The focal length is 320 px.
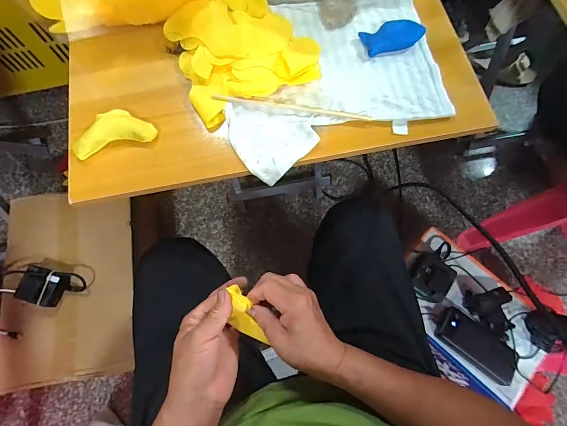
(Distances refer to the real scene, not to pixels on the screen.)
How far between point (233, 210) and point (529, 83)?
3.461 feet

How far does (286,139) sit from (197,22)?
0.22 meters

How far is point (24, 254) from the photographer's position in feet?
2.30

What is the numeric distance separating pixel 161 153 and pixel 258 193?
0.52 meters

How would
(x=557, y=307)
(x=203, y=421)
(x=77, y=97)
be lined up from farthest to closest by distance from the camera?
1. (x=557, y=307)
2. (x=77, y=97)
3. (x=203, y=421)

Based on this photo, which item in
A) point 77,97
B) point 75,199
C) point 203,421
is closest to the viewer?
point 203,421

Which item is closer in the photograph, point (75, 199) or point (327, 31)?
point (75, 199)

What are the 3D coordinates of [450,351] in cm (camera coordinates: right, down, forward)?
(33.0, 27.4, 63.2)

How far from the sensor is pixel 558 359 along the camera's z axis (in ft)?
2.11

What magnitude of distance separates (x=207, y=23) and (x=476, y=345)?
2.478 feet

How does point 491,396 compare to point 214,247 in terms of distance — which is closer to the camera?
point 491,396

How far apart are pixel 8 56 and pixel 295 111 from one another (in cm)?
102.7

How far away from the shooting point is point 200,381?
295mm

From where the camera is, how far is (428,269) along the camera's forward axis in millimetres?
638

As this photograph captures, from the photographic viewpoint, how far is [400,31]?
0.49 m

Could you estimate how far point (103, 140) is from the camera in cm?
43.4

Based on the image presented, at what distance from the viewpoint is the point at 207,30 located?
0.47 metres

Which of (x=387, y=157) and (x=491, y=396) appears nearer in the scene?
(x=491, y=396)

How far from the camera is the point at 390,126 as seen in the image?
449mm

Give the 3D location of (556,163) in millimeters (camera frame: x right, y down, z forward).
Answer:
(709, -128, 829)

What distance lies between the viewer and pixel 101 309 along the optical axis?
69.1cm

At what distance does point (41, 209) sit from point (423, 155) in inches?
41.94

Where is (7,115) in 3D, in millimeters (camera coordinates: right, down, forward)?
(-884, -313, 1021)
